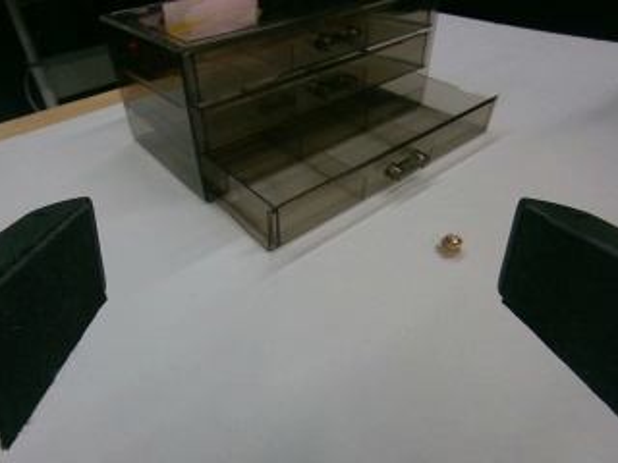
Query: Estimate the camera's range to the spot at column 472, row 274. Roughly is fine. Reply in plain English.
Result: Its depth is about 24 centimetres.
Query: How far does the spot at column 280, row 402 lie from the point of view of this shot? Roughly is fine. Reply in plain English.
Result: 18 centimetres, roughly.
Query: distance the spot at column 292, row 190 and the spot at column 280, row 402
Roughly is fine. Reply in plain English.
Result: About 16 centimetres apart.
